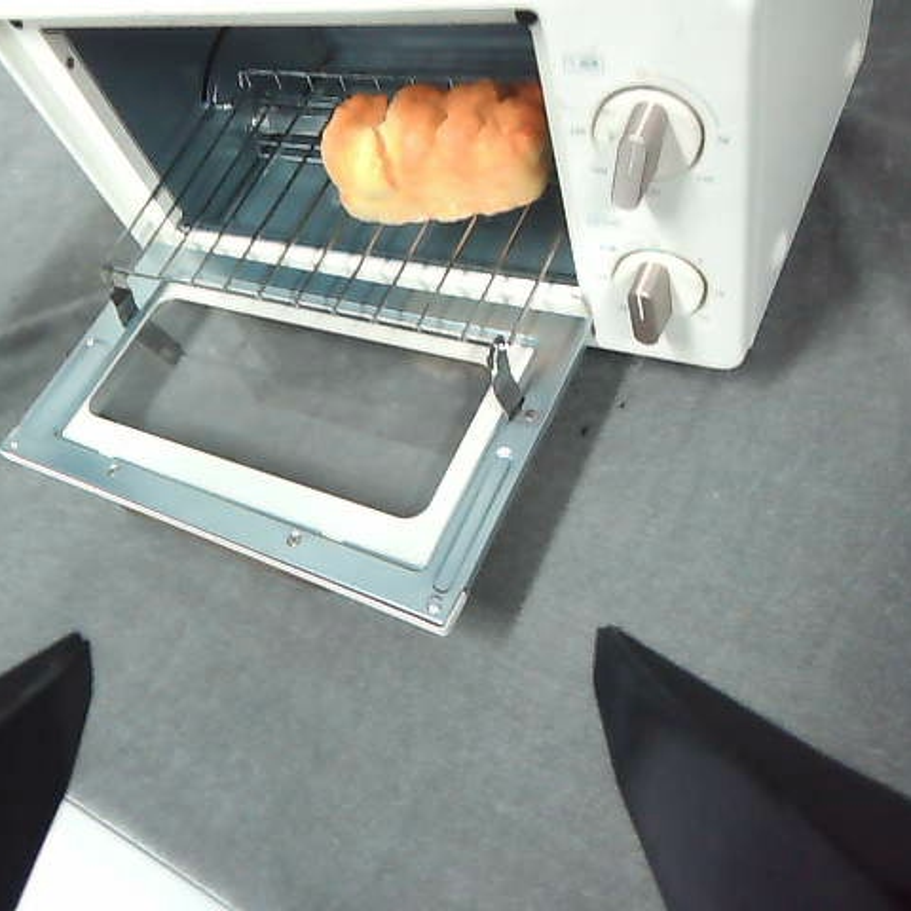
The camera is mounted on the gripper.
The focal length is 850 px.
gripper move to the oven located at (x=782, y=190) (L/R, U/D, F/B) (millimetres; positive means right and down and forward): [172, -46, 245]
